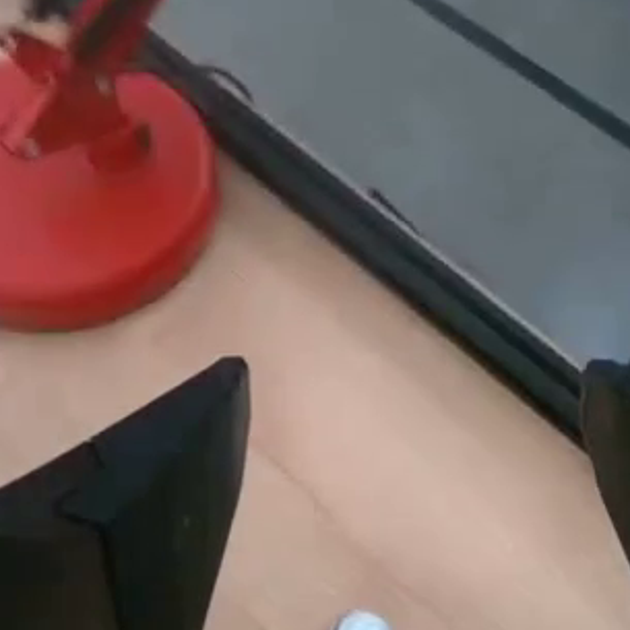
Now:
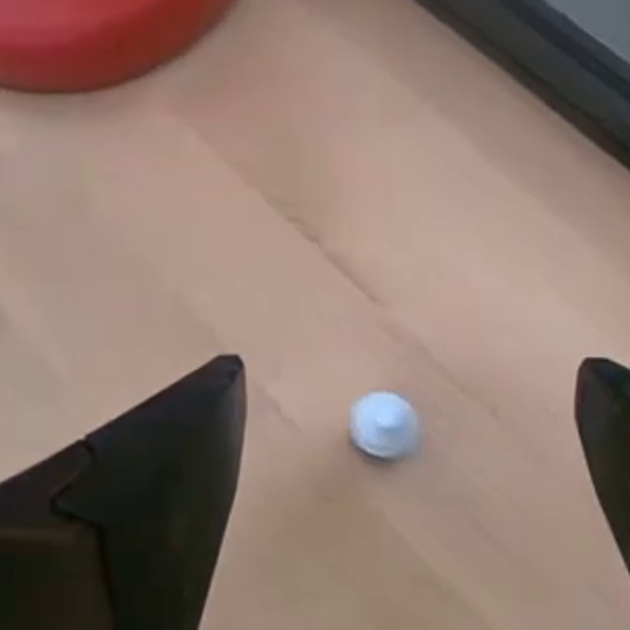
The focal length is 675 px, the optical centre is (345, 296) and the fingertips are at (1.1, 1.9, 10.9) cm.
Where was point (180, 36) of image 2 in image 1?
[159, 286]
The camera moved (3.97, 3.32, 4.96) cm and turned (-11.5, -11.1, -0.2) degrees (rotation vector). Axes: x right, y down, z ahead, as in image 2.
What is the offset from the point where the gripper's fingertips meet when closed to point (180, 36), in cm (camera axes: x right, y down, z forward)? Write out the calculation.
Same point in image 1: (159, 286)
Lens distortion: small
Without the rotation = (159, 286) rotated by (11.5, 11.1, 0.2) degrees = (292, 150)
Shift in y = 150 - 36 = 114 px
Pixels from centre = 150 - 296 = -146 px
Depth = (focal length · move down - pixels from centre · move ahead) / shift = (675 · 3.32 - (-146) · 4.96) / 114 = (2241 - (-724.16)) / 114 = 2965.16 / 114 = 26.0 cm
Right of the camera = (x - centre x) · depth / focal length = (180 - 345) · 26.0 / 675 = -6.4 cm
Down from the camera = (y - centre y) · depth / focal length = (36 - 296) · 26.0 / 675 = -10.0 cm
From the fingertips = (right, down, depth) - fingertips = (-6.4, -10.0, 26.0) - (1.1, 1.9, 10.9) = (-7.5, -11.9, 15.1) cm
If I closed now, would that point be between the fingertips? no
